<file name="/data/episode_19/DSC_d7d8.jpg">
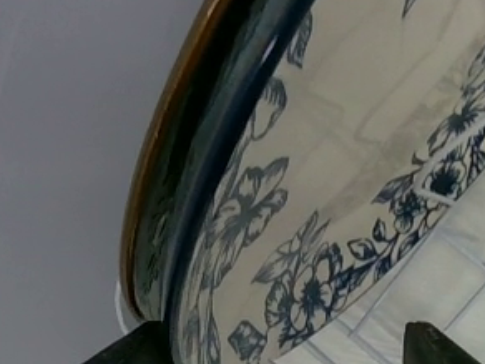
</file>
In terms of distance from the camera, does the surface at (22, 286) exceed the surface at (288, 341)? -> Yes
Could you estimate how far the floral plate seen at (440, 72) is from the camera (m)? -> 0.193
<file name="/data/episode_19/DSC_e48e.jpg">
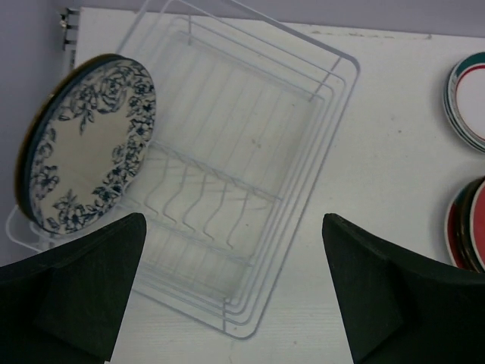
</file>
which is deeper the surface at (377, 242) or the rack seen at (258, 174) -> rack seen at (258, 174)
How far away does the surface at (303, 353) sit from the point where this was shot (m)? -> 0.440
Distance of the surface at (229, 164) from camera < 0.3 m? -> No
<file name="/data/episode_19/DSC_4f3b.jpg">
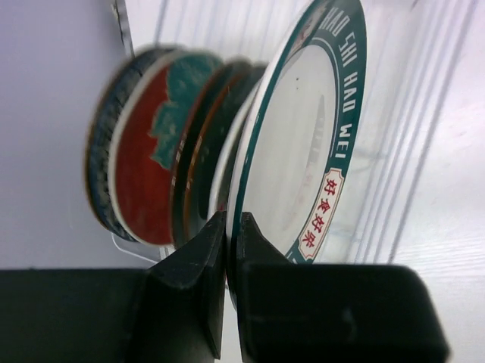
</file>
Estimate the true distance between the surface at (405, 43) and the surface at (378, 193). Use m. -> 0.191
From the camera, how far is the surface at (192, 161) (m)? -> 0.218
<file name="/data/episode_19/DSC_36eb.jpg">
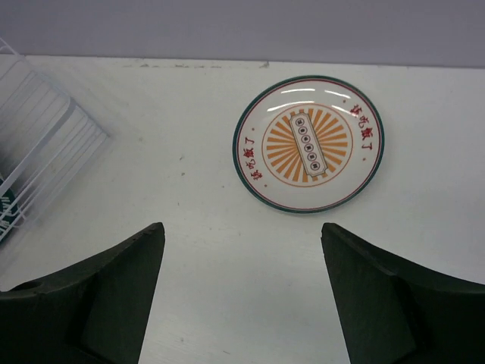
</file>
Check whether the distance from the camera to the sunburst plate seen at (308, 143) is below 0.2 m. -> No
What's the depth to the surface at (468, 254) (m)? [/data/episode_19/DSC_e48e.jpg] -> 0.450
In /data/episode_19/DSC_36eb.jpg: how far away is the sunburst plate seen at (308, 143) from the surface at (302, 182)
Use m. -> 0.056
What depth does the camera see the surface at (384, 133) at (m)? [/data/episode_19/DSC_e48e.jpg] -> 0.522
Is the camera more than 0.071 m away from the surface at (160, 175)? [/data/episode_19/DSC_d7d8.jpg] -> Yes
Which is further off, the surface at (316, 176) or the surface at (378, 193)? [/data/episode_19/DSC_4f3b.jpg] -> surface at (378, 193)
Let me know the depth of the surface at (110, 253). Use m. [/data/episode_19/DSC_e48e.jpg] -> 0.112
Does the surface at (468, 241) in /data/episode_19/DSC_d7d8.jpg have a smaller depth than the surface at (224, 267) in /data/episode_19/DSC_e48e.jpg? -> Yes
